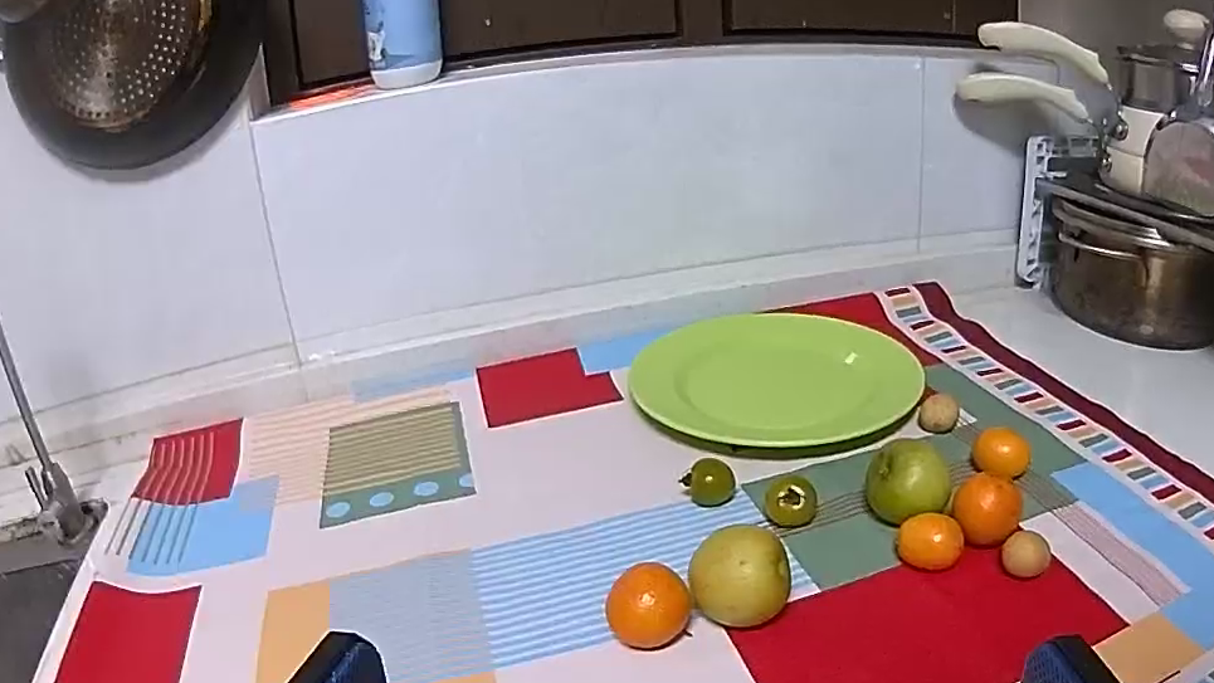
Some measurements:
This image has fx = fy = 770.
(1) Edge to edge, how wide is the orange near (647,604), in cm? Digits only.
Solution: 4.1
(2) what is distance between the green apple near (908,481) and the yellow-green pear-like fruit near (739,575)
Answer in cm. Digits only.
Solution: 12.1
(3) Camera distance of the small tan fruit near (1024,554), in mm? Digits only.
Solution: 376
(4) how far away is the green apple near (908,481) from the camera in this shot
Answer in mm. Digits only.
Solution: 412
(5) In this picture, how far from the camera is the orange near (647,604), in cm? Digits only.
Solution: 34.5
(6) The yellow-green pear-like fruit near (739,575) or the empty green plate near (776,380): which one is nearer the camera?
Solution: yellow-green pear-like fruit
